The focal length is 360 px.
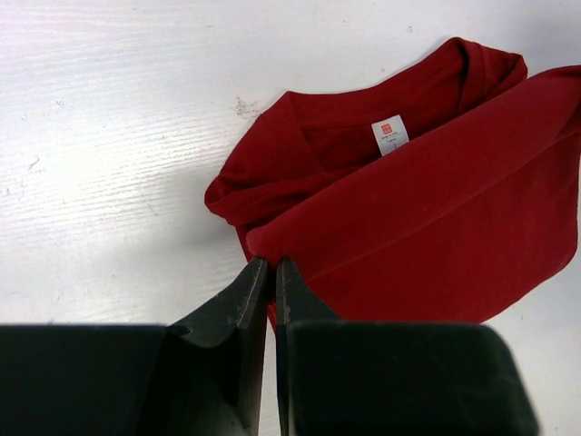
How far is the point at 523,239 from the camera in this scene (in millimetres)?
279

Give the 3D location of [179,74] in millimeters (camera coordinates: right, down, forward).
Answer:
(-68, -95, 225)

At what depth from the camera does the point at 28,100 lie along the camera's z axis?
204 millimetres

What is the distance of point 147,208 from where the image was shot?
228mm

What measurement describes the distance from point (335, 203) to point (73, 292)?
17.6 centimetres

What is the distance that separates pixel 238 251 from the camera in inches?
9.73

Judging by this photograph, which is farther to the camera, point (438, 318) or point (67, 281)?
point (438, 318)

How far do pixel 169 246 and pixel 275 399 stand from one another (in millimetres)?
189

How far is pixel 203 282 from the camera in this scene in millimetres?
243

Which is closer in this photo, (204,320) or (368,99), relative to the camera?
(204,320)

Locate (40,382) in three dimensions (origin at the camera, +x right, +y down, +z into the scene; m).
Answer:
(-0.022, 0.014, 0.031)

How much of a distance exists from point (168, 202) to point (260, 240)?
0.366 ft

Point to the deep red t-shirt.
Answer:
(427, 227)

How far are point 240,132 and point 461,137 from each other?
135 millimetres

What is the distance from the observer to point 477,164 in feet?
0.615

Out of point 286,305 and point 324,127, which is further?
point 324,127

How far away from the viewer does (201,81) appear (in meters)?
0.229

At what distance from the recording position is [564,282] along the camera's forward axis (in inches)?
13.04
